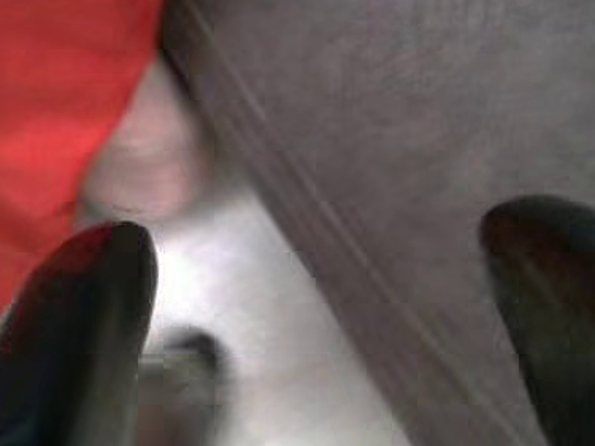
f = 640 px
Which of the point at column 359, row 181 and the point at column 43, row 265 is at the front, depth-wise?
The point at column 43, row 265.
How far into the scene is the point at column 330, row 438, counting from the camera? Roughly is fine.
67 cm.
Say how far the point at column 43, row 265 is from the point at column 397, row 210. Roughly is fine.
20 cm.
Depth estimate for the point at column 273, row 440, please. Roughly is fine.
66 cm.
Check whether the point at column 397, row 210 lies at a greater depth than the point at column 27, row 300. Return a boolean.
True
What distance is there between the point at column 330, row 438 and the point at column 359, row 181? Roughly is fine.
47 cm.
